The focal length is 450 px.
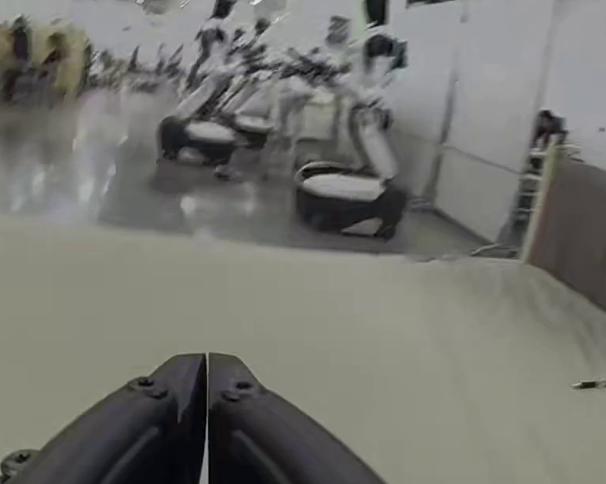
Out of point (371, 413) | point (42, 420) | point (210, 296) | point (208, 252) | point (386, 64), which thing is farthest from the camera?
point (386, 64)

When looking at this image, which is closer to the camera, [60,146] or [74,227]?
[74,227]

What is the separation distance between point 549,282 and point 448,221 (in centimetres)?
238.4

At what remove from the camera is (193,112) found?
12.672 ft

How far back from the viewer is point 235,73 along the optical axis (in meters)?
3.665

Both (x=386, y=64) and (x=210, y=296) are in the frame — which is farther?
(x=386, y=64)

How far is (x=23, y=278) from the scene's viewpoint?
2.288 feet

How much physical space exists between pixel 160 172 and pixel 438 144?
2359 mm

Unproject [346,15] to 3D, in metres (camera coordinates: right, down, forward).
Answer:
(0.723, -3.123, 5.722)

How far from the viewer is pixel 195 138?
3.728 m

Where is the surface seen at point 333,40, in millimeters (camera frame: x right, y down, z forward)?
(506, -2769, 5803)

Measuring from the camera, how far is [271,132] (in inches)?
201.49

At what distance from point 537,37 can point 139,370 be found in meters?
3.026

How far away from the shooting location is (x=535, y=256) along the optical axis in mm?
1345

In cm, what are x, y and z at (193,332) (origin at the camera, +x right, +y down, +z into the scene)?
(-17.2, 15.1, 70.3)

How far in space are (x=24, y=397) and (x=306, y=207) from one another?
7.900 feet

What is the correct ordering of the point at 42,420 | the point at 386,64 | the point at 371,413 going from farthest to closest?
1. the point at 386,64
2. the point at 371,413
3. the point at 42,420

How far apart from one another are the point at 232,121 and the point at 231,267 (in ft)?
13.836

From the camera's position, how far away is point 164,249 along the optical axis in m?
0.979

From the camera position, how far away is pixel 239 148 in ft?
16.371

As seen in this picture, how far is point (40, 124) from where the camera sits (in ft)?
14.738

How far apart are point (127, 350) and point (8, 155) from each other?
3.412 meters

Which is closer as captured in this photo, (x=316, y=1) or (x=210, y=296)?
(x=210, y=296)
